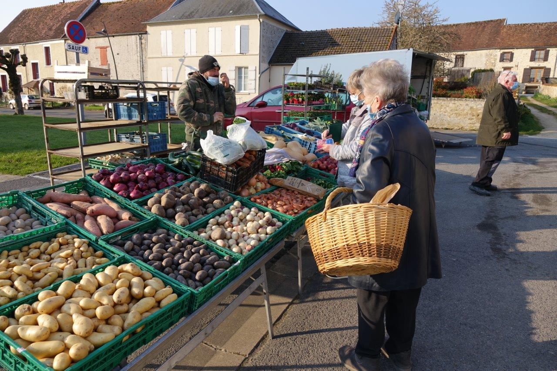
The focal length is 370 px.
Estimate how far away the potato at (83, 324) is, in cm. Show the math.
Endpoints: (83, 315), (83, 337)
True size: about 10.2 cm
Apparent size = 337 - 315 = 22 px
Depth = focal length * true size / apparent size = 370 * 10.2 / 22 = 171.5 cm
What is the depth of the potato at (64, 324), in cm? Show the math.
Endpoints: (64, 313), (64, 331)
True size: about 8.7 cm
Apparent size = 331 - 313 = 18 px
Depth = focal length * true size / apparent size = 370 * 8.7 / 18 = 178.8 cm
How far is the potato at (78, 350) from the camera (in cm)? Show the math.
Endpoints: (69, 356), (87, 345)
True size: about 9.0 cm
Apparent size = sqrt((87 - 69)^2 + (356 - 345)^2) = 21 px
Depth = focal length * true size / apparent size = 370 * 9.0 / 21 = 158.6 cm
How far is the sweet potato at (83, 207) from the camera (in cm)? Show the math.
Endpoints: (71, 202), (91, 206)
True size: about 16.2 cm
Apparent size = sqrt((91 - 71)^2 + (206 - 202)^2) = 20 px
Depth = focal length * true size / apparent size = 370 * 16.2 / 20 = 299.7 cm
